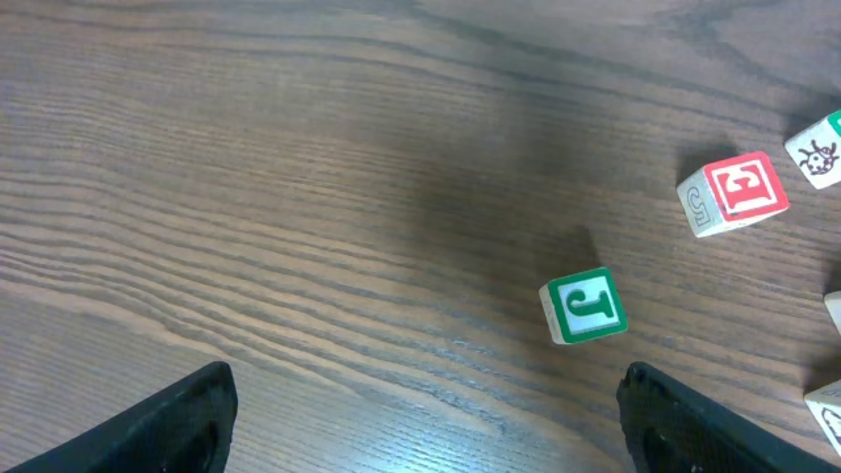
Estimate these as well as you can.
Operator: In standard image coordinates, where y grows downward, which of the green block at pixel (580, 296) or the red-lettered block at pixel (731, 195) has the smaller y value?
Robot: the red-lettered block
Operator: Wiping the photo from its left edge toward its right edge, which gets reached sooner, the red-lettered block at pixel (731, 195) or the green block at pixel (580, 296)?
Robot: the green block
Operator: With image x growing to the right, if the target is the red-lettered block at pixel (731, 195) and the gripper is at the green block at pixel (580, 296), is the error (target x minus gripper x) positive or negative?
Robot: positive
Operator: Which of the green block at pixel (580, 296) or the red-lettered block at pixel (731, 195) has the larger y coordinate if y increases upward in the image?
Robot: the red-lettered block
